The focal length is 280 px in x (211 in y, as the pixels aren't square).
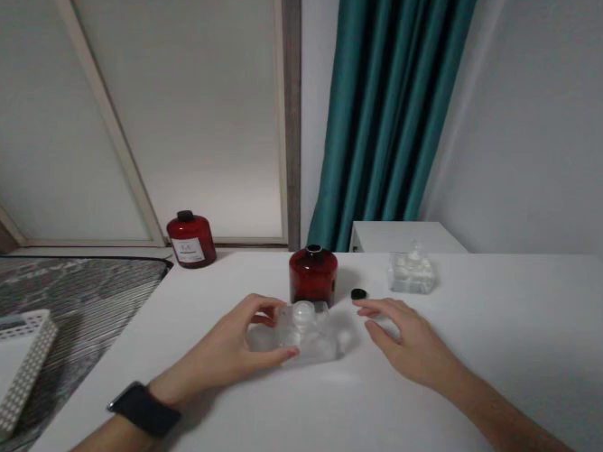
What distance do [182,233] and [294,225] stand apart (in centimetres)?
109.4

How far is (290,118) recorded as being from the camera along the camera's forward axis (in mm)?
1147

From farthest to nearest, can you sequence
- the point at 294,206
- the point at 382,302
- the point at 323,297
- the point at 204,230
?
the point at 294,206 → the point at 204,230 → the point at 323,297 → the point at 382,302

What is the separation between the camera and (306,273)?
17.00 inches

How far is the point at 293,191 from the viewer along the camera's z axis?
1.430 metres

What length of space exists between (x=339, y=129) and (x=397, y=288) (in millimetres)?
837

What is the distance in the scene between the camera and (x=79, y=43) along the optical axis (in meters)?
1.007

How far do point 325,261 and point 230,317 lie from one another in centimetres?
15.8

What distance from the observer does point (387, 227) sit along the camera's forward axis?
1210 mm

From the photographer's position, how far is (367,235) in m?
1.182

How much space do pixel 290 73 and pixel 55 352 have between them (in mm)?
1272

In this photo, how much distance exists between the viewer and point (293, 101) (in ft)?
3.591

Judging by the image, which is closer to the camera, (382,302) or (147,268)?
(382,302)

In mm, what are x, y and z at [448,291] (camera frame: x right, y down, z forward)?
(260, 153, 506)

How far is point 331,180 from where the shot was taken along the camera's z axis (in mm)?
1214

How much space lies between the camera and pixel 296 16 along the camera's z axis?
34.55 inches

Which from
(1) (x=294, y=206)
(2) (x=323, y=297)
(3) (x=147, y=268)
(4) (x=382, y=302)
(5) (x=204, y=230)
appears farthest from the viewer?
(1) (x=294, y=206)

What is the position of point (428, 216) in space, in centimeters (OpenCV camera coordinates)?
(69.0, -6.7, 150.4)

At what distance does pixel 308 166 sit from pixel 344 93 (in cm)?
42.7

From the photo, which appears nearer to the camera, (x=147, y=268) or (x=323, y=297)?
(x=323, y=297)

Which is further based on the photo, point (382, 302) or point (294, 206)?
point (294, 206)

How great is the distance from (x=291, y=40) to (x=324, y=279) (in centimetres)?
111.2

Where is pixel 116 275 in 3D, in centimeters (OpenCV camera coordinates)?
(-52.5, 18.3, 86.1)
